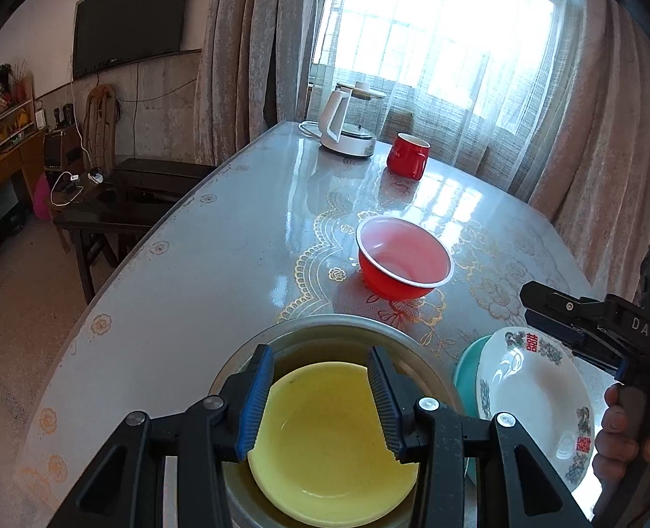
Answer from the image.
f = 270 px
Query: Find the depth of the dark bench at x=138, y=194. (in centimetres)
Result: 105.5 cm
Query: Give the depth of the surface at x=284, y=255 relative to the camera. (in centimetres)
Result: 31.6 cm
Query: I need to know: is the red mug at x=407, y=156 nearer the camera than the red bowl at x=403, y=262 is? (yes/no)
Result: No
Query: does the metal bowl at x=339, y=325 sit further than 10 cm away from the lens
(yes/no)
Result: Yes
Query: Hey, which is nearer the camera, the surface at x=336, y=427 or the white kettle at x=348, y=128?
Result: The surface at x=336, y=427
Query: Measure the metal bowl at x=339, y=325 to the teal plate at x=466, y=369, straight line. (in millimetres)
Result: 152 mm
